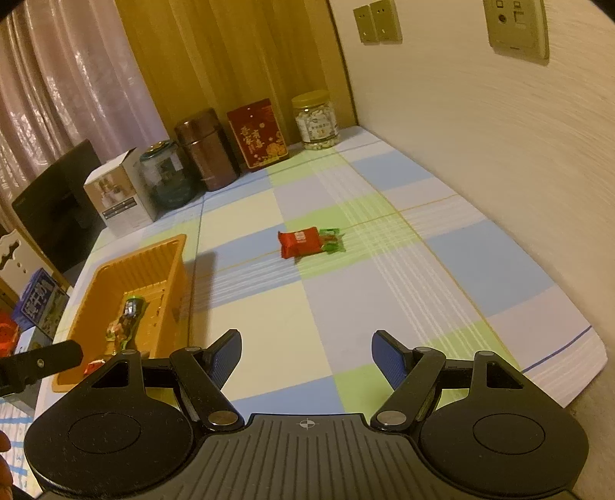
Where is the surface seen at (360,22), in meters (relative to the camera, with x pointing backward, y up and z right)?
(-0.436, 0.512, 0.115)

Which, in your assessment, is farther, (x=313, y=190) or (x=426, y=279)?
(x=313, y=190)

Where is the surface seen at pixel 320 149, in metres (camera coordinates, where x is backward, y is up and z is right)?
(-0.672, 0.289, 0.037)

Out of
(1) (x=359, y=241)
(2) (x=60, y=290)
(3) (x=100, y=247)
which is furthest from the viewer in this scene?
(2) (x=60, y=290)

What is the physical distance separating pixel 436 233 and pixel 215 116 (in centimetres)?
54.4

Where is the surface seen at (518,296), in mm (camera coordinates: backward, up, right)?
(-266, -35, 247)

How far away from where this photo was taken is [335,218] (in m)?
0.460

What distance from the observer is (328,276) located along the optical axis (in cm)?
37.4

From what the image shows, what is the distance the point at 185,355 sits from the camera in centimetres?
8.7

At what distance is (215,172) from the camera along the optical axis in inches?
25.50

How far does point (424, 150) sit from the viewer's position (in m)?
0.482

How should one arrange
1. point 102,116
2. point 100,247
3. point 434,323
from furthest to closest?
point 102,116 > point 100,247 > point 434,323

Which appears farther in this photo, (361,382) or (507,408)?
(361,382)

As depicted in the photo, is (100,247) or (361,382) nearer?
(361,382)

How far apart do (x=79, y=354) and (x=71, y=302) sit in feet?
1.732

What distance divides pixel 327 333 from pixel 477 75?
375 mm

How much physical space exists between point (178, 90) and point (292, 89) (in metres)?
0.296

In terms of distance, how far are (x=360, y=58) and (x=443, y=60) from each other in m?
0.310

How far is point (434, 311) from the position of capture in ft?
0.959

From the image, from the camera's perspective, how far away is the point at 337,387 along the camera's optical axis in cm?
26.4

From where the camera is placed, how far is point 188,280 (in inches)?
17.62

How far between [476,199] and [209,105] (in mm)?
641

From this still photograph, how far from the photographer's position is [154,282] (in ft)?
1.531
